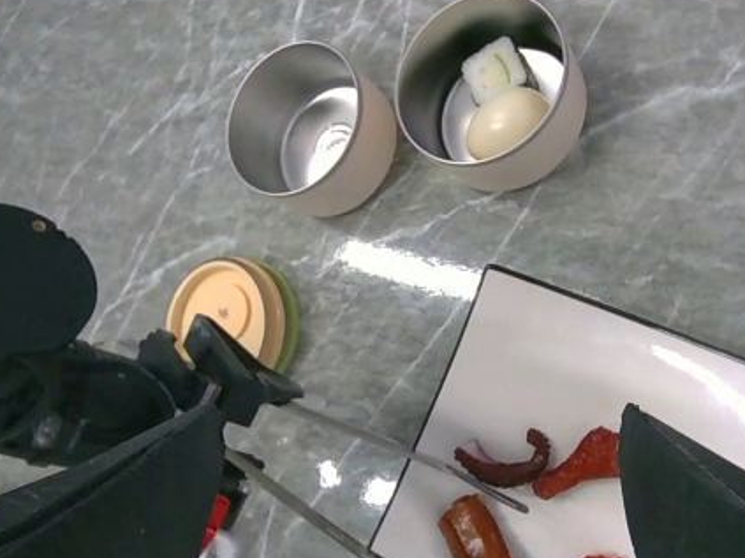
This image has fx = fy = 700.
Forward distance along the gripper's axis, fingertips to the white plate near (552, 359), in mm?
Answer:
191
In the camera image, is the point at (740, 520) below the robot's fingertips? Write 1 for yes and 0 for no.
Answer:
1
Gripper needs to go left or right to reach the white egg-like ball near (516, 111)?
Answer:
right
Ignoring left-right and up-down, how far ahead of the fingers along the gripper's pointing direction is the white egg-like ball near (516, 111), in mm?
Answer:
314
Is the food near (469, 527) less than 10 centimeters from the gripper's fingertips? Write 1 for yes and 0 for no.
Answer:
0
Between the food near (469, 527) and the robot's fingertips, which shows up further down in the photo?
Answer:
the food near (469, 527)
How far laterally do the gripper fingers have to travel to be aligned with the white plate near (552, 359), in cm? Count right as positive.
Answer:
7.5
